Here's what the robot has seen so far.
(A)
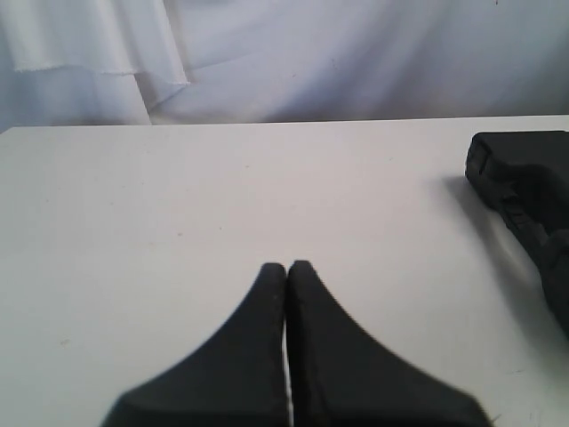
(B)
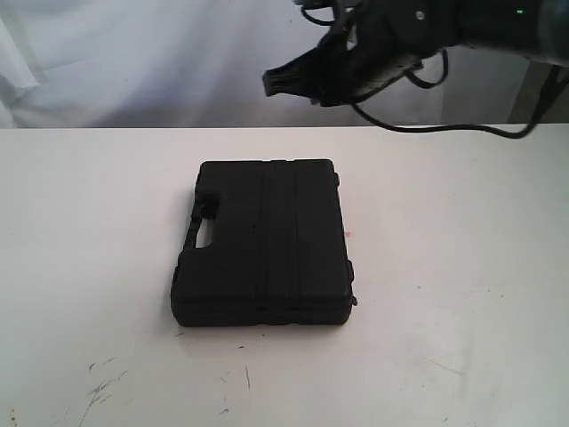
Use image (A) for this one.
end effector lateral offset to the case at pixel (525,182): 0.234 meters right
